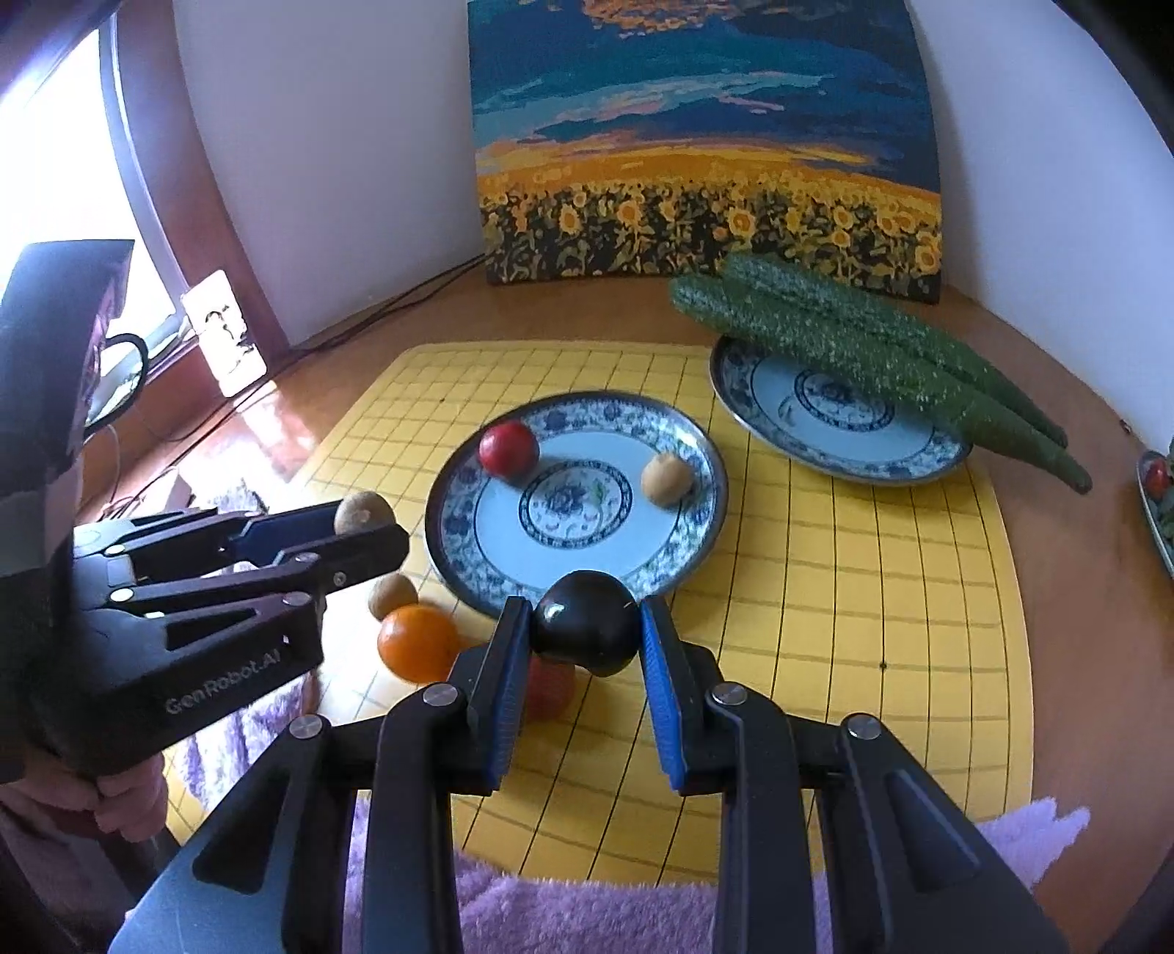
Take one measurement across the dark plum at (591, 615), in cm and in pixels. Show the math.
Physical size ≈ 2.5 cm
Edges: (574, 665), (607, 573)
Apparent size = √((607 − 574)² + (665 − 573)²) = 98 px
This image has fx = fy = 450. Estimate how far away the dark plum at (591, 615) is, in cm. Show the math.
Distance from the camera = focal length × physical size ÷ apparent size = 450 × 2.5 ÷ 98 = 11.5 cm
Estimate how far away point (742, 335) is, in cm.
25.3
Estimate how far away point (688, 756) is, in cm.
6.3
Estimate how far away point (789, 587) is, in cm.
17.8
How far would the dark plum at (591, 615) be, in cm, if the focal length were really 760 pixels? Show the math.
Distance from the camera = focal length × physical size ÷ apparent size = 760 × 2.5 ÷ 98 = 19.4 cm
